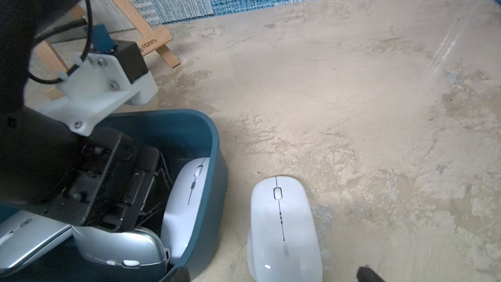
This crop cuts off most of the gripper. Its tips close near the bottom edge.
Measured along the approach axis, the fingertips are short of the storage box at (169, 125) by 154 mm.
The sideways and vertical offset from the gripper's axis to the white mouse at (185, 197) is 91 mm left and 27 mm down.
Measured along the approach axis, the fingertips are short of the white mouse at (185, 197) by 105 mm.
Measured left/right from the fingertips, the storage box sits 117 mm left.
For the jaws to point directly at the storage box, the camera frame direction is up.
